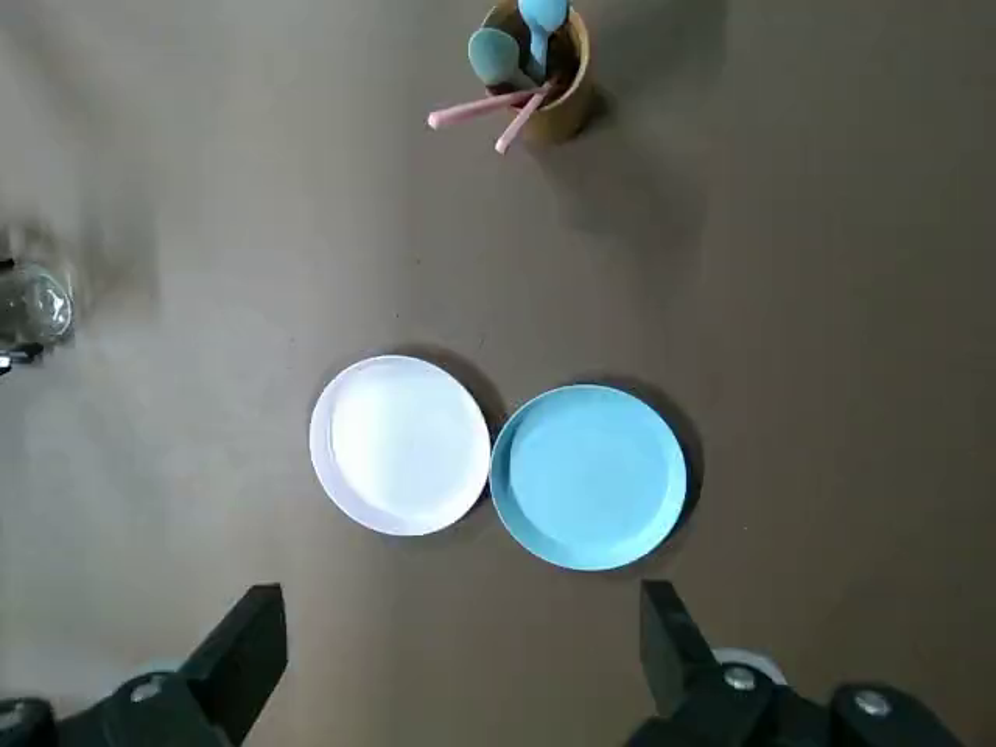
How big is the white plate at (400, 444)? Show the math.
Physical size ≈ 18.6 cm
Edges: (400, 355), (400, 536)
Size in the image = 536 − 355 = 181 px
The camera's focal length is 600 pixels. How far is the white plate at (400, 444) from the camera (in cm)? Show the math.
Distance from the camera = focal length × physical size / size in the image = 600 × 18.6 / 181 = 61.7 cm
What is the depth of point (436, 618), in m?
0.641
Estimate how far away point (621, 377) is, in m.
0.560
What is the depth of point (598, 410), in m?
0.564
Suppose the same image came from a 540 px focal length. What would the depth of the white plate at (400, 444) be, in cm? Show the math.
Distance from the camera = focal length × physical size / size in the image = 540 × 18.6 / 181 = 55.5 cm
